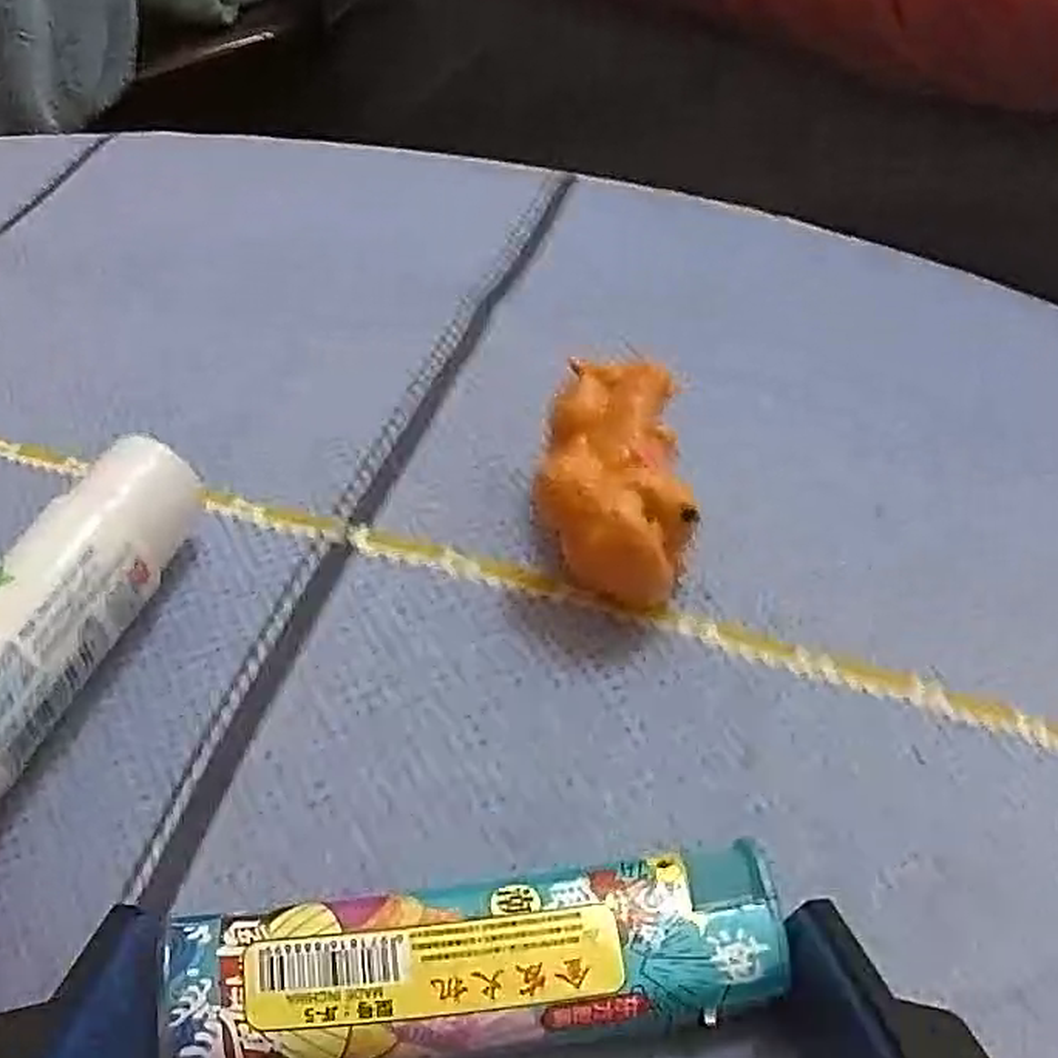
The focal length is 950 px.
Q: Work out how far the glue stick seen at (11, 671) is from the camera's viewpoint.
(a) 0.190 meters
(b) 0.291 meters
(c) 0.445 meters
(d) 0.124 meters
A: d
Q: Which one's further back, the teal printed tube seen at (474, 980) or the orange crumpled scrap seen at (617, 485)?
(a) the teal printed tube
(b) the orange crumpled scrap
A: b
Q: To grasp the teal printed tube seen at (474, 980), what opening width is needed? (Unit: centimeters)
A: 2.1 centimeters.
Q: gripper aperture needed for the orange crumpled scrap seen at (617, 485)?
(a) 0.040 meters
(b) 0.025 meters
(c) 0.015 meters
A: b
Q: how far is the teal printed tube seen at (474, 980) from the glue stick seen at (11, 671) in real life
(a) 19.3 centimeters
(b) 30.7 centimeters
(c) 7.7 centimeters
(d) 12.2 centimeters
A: c
